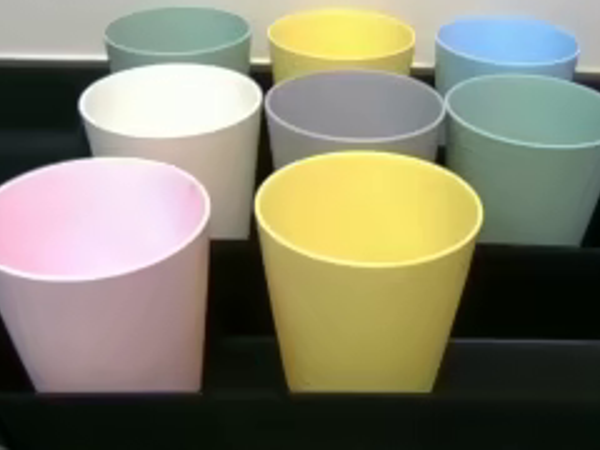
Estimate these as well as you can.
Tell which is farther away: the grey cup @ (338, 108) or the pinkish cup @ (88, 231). the grey cup
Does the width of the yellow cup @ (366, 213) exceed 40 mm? yes
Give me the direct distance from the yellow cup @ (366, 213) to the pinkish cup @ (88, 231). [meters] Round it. 0.10 m
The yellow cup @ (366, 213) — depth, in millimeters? 305 mm
